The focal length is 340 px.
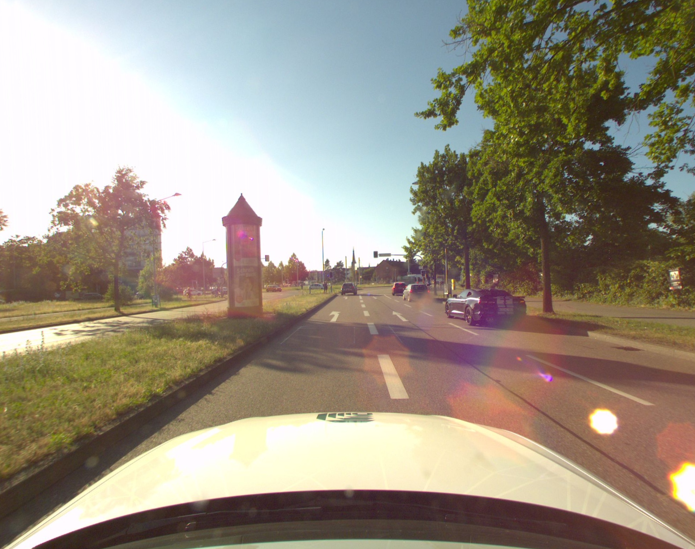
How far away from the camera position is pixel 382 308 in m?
20.2

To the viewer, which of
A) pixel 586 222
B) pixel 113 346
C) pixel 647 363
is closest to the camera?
pixel 647 363

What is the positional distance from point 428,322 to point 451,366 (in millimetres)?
7316

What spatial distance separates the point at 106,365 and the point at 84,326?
15447 mm

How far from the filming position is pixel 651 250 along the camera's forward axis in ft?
56.7

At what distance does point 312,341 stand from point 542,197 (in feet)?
38.4

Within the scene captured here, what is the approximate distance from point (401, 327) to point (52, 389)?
31.2 ft

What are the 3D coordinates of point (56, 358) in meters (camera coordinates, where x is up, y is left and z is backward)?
(-1.47, 5.15, -5.90)

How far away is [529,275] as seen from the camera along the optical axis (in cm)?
2596

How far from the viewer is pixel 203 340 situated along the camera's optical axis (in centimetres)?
808

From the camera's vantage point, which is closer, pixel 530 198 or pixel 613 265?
pixel 530 198

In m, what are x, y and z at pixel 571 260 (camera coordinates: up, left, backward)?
(0.83, -13.53, -21.04)

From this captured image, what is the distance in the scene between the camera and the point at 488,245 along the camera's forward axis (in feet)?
70.9

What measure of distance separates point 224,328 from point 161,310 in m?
22.3

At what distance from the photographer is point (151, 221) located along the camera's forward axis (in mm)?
26552

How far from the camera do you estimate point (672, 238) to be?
1643cm

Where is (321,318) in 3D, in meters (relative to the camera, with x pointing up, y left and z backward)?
(-1.96, 1.16, -15.20)

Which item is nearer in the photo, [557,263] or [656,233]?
[656,233]

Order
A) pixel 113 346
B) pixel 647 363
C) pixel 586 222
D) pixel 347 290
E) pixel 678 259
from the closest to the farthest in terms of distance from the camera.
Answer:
pixel 647 363
pixel 113 346
pixel 586 222
pixel 678 259
pixel 347 290

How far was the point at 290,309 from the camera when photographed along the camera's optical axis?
17.5 m

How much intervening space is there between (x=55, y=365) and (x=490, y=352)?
8216mm

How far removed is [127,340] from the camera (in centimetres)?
804

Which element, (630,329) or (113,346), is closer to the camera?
(113,346)
